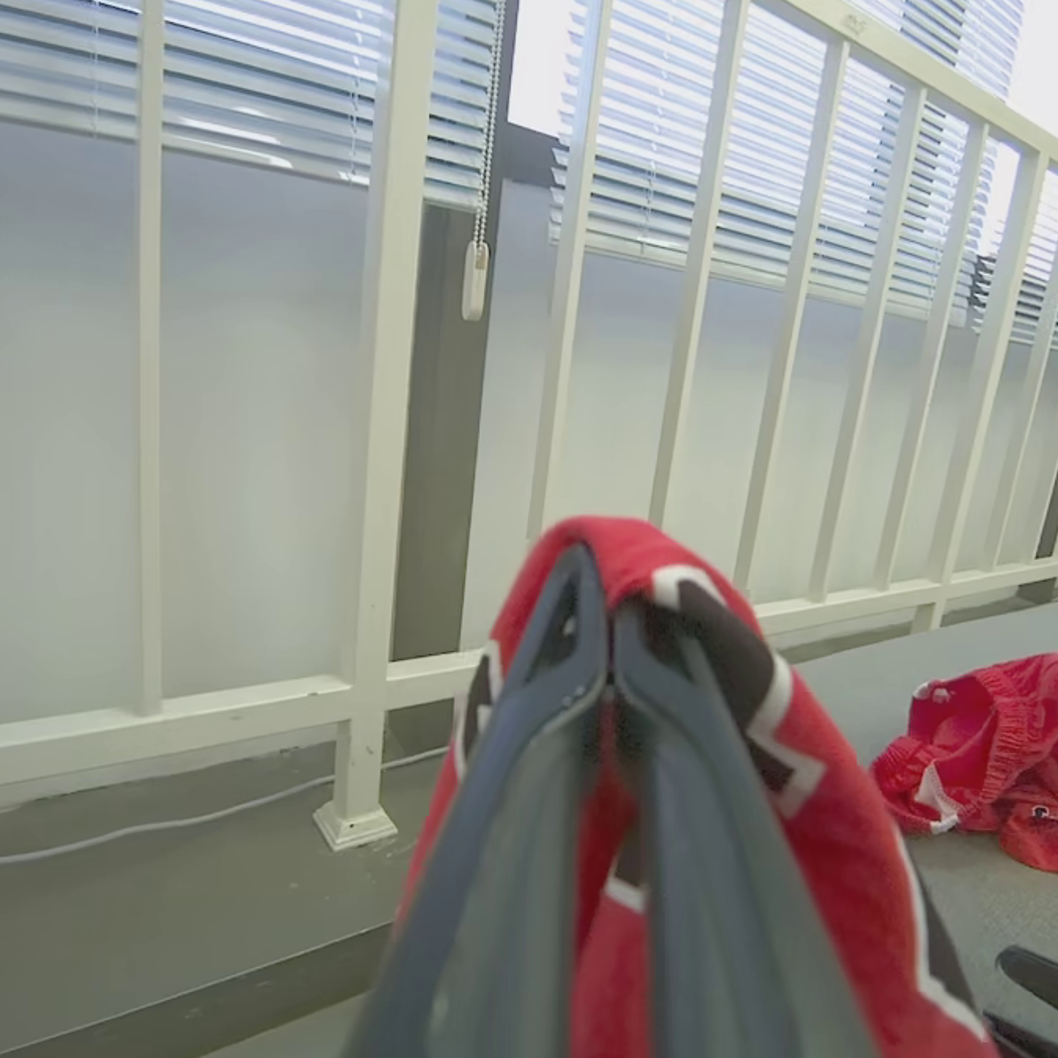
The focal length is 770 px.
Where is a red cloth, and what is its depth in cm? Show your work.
Pixel: (1002, 766)
Endpoints: (1009, 662), (1009, 852)
Span in pixels = 852 - 662 = 190 px
True span: about 12.0 cm
Depth = focal length * true span / span in pixels = 770 * 12.0 / 190 = 48.6 cm
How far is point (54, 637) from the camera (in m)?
0.831
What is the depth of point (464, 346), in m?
0.966
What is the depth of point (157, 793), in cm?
86.8
